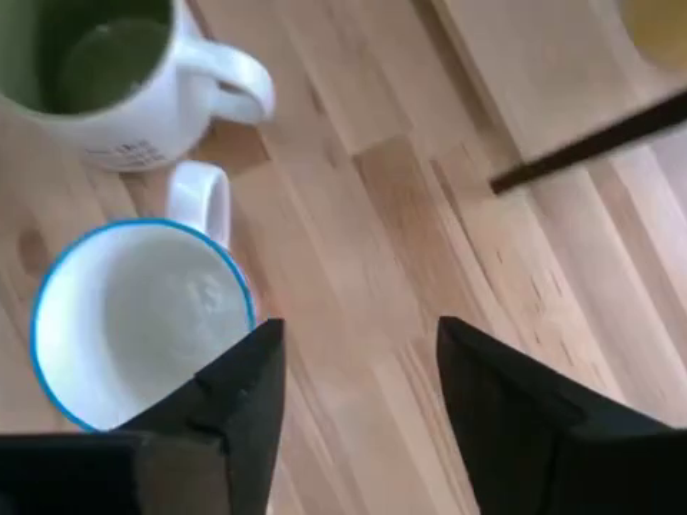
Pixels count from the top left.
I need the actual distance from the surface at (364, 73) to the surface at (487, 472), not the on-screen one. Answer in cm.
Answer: My estimate is 26.0 centimetres.
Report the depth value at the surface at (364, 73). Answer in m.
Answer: Maybe 0.292 metres.
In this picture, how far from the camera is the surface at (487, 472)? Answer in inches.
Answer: Depth: 3.3 inches.
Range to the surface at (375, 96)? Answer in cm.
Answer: 29.2 centimetres, roughly.
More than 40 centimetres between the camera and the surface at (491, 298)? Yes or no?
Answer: no
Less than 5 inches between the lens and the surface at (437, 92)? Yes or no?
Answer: no
